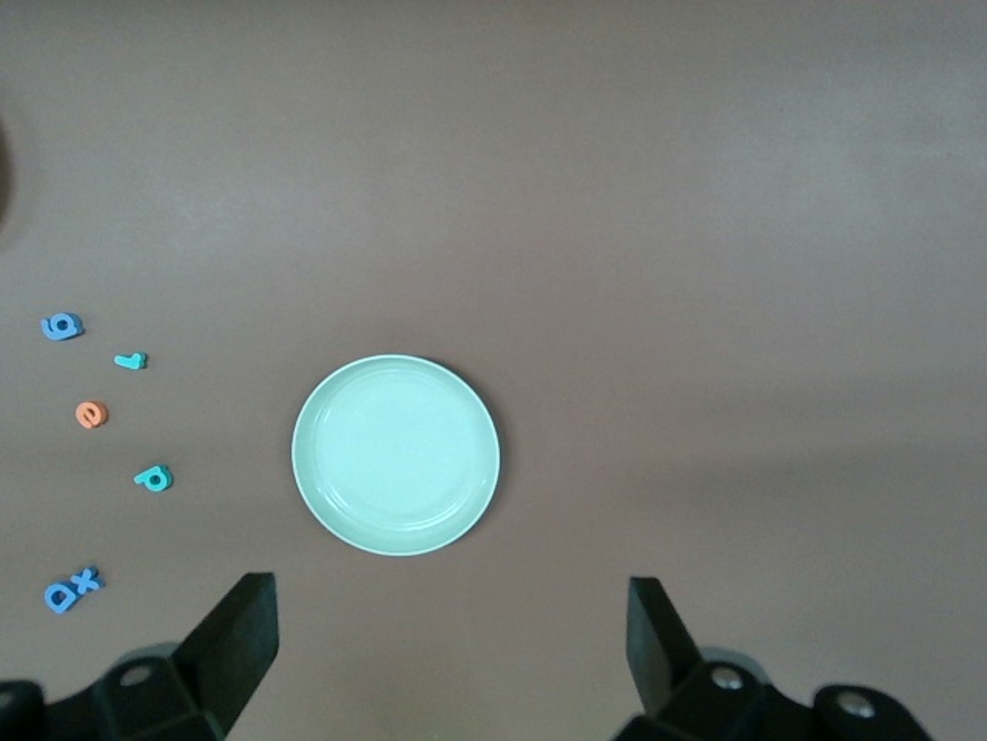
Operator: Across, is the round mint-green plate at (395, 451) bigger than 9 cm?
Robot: Yes.
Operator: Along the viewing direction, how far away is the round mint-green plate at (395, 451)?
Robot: Depth: 58.6 cm.
